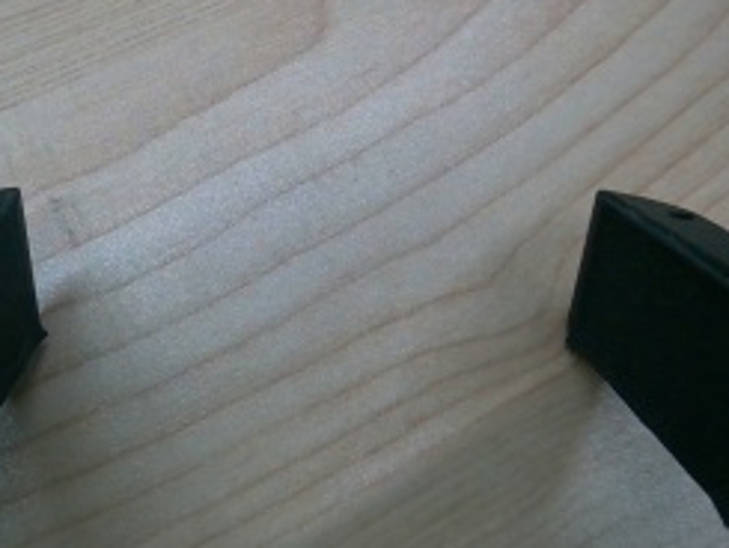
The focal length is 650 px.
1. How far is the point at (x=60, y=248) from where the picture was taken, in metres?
0.102 metres
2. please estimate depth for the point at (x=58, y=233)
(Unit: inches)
4.0 inches
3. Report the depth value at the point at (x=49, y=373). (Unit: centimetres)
9.5 centimetres
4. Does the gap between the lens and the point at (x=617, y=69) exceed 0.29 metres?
Nope
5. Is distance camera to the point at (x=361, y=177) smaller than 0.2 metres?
Yep
